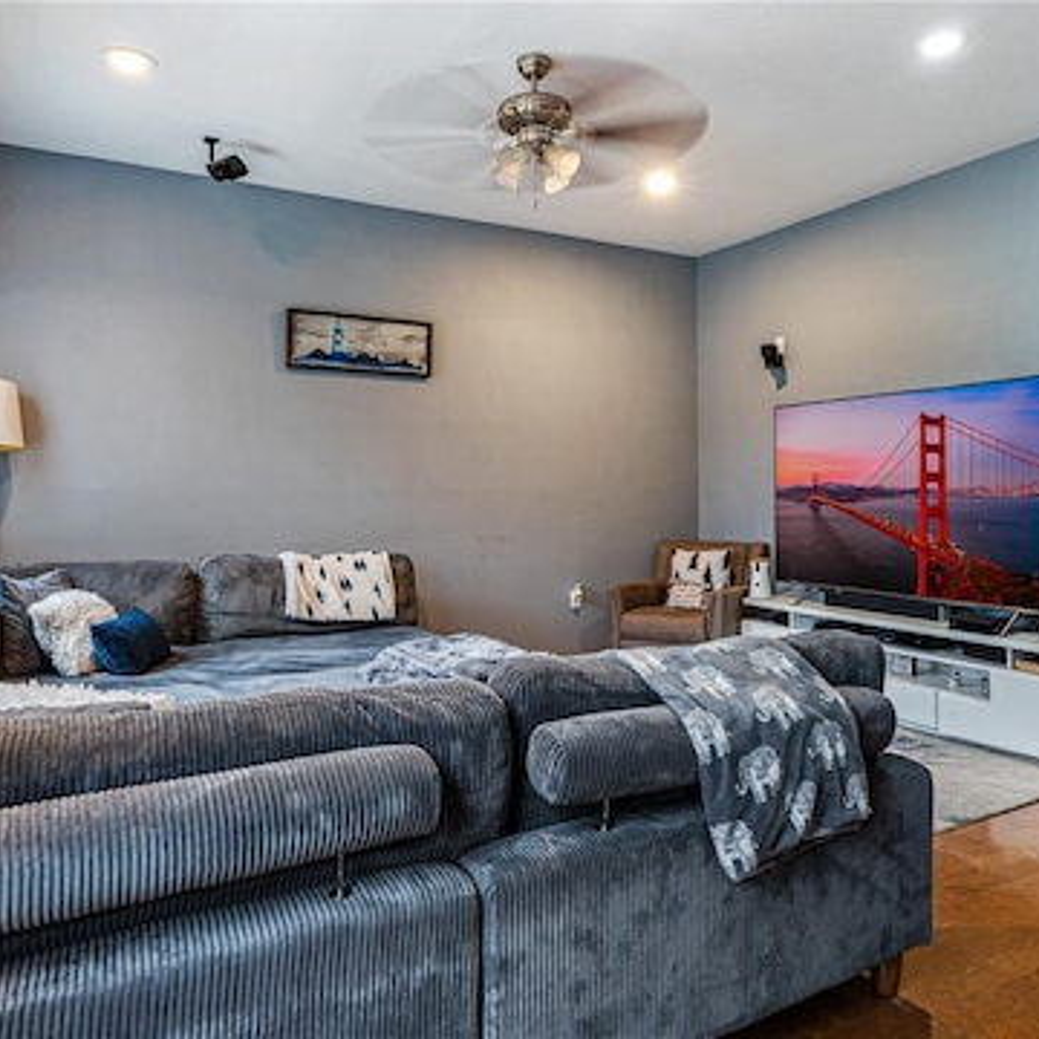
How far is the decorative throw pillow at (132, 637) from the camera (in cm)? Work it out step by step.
Opposite edges: (90, 643), (171, 643)
True size ≈ 28.5 cm
Apparent size = 171 − 90 = 81 px
Focal length ≈ 930 px
Distance from the camera = focal length × true size ÷ apparent size = 930 × 28.5 ÷ 81 = 327.2 cm
